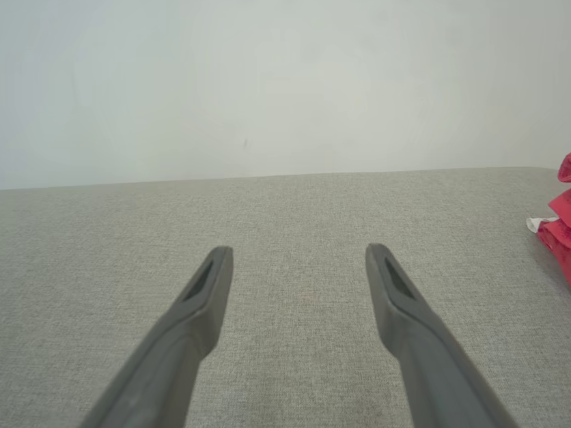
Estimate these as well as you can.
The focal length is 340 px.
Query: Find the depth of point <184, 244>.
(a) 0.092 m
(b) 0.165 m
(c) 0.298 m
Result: c
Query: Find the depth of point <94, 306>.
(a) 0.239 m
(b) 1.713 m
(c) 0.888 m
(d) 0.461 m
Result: a
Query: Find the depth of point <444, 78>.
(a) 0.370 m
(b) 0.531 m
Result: b
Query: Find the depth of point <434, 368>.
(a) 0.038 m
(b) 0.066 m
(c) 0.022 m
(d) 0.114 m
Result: b
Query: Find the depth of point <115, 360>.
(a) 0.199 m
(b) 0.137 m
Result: a
